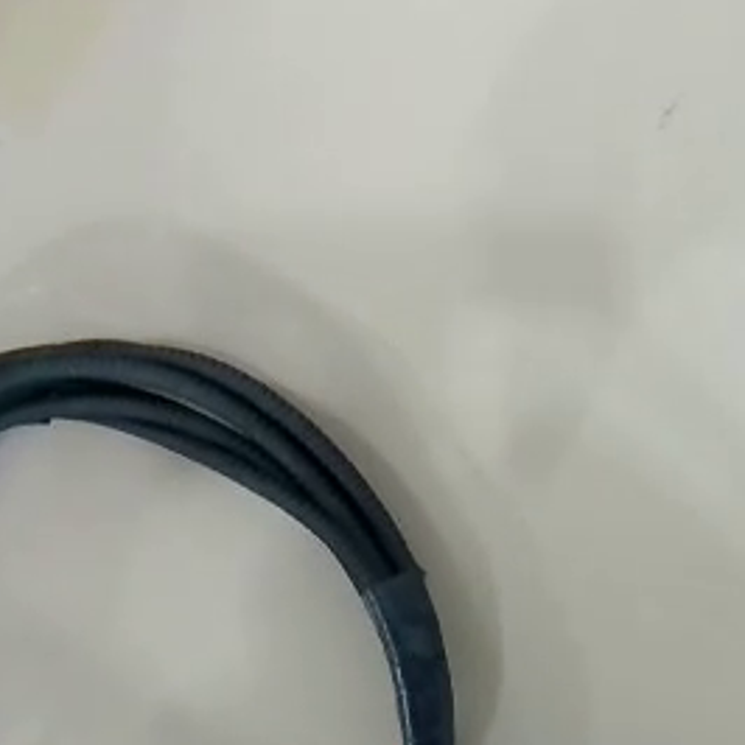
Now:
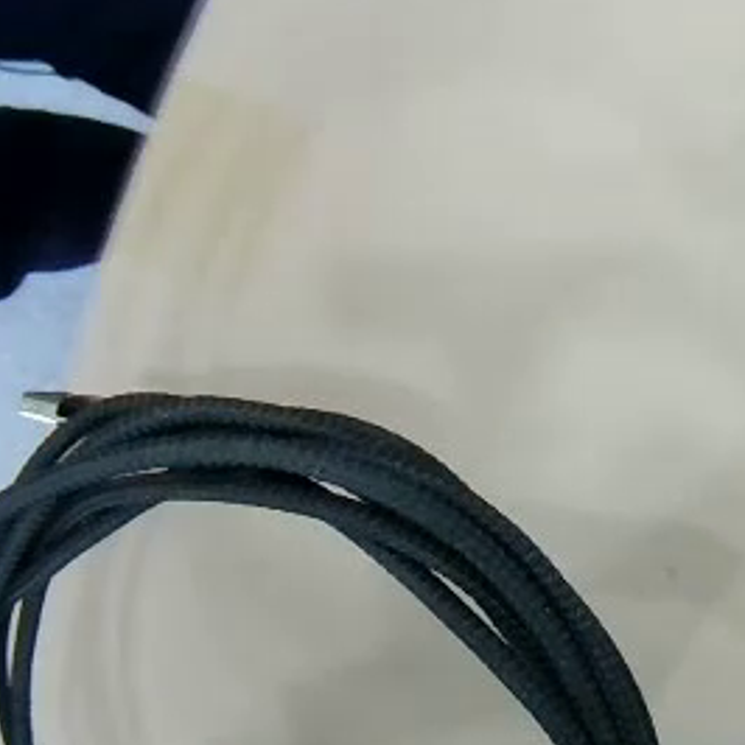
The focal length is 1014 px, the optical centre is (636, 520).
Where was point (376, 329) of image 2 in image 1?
[195, 189]
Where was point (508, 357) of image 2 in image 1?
[334, 227]
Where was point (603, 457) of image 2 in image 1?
[430, 347]
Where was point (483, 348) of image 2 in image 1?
[308, 216]
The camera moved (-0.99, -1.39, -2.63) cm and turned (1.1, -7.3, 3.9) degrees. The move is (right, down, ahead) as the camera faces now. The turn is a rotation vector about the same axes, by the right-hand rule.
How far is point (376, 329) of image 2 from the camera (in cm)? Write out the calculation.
Match in image 1: (195, 189)
Lens distortion: too large to triangulate
Estimated depth ≈ 21.6 cm
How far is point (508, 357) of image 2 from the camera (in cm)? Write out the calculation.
Match in image 1: (334, 227)
Lens distortion: too large to triangulate
Estimated depth ≈ 21.6 cm
